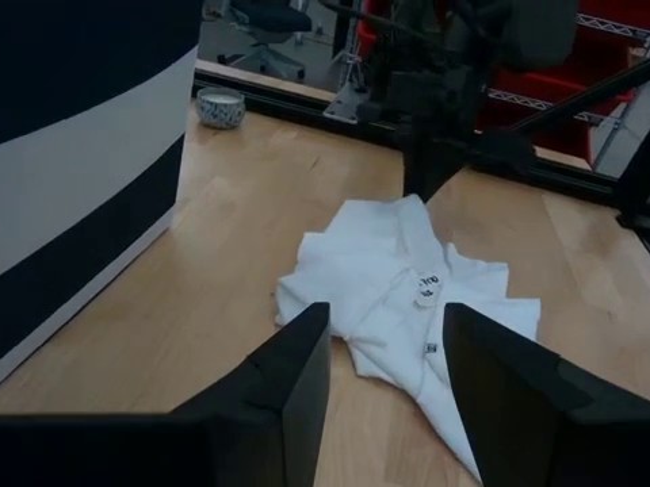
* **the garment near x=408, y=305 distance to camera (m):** 0.324
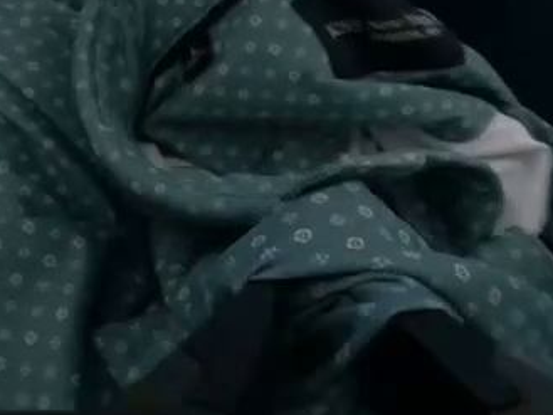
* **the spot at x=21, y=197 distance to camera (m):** 0.146
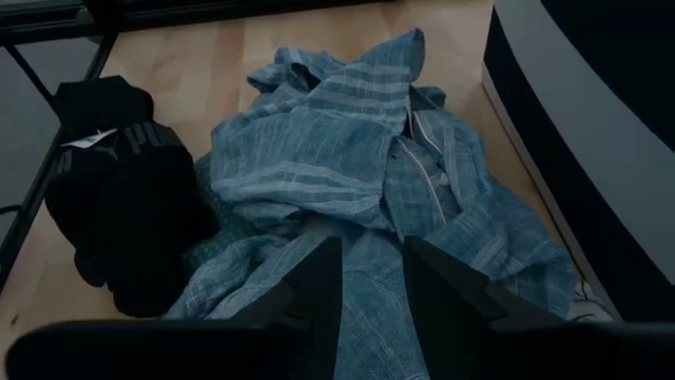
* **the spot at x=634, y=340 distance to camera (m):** 0.034
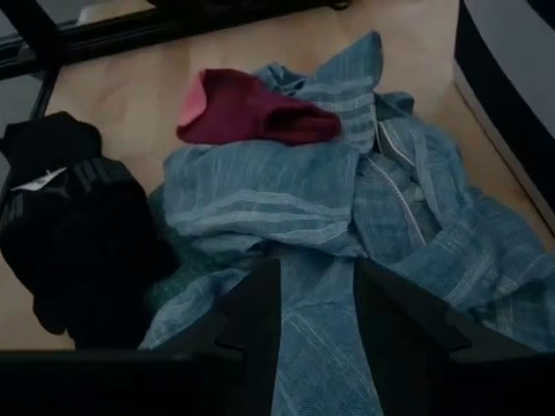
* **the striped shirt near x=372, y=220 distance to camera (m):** 0.216
